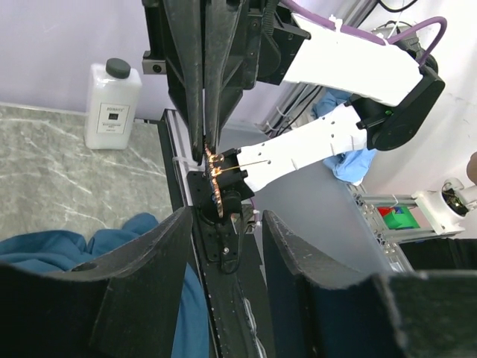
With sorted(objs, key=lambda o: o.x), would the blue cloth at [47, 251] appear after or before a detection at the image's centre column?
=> before
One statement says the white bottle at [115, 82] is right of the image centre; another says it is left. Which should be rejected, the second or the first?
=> the first
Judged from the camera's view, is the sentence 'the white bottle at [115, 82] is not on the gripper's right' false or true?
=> true
